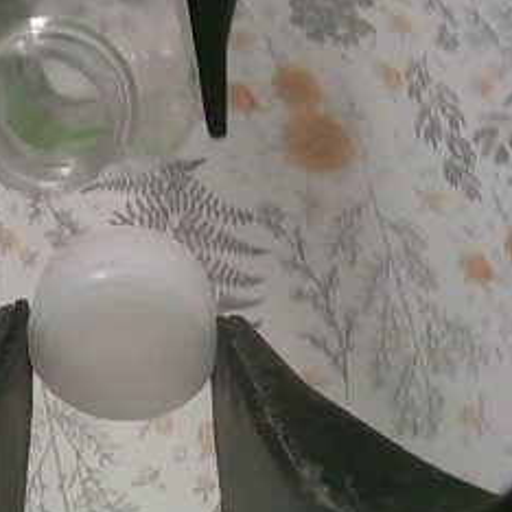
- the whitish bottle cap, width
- 3.1 cm.
